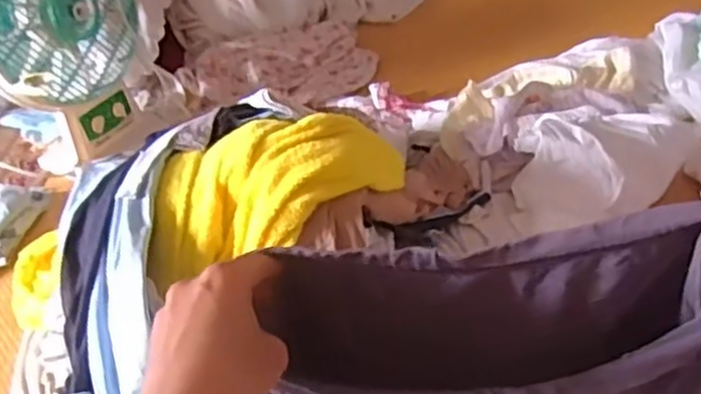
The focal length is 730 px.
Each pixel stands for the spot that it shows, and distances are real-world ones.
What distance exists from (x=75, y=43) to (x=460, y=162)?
62.1cm

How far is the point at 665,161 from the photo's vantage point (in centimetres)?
94.2

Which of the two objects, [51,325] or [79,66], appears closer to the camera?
[51,325]

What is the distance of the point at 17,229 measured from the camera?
111.4cm

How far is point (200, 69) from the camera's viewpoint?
1.432 m

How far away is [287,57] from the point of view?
1.413 m

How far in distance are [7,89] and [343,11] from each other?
26.06 inches

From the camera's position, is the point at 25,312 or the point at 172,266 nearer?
the point at 172,266

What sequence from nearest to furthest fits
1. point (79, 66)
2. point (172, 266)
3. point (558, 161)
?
point (172, 266)
point (558, 161)
point (79, 66)

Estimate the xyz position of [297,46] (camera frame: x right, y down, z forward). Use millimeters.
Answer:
(-98, -280, 1410)

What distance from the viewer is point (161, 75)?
4.547 ft

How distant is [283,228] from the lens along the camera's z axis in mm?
783

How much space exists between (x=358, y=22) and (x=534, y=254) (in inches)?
47.42

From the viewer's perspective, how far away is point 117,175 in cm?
89.0

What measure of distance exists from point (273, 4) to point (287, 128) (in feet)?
2.120

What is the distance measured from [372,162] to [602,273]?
0.463 m

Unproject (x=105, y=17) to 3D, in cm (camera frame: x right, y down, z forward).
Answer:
(-38.8, -28.2, 120.7)

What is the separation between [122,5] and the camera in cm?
122.6

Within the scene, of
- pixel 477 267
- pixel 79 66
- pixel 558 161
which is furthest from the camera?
pixel 79 66

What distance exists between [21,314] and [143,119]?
0.462 m

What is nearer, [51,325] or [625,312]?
[625,312]

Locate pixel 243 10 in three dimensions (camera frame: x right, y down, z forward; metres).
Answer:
(-0.198, -0.345, 1.404)

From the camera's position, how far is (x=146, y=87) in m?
1.378
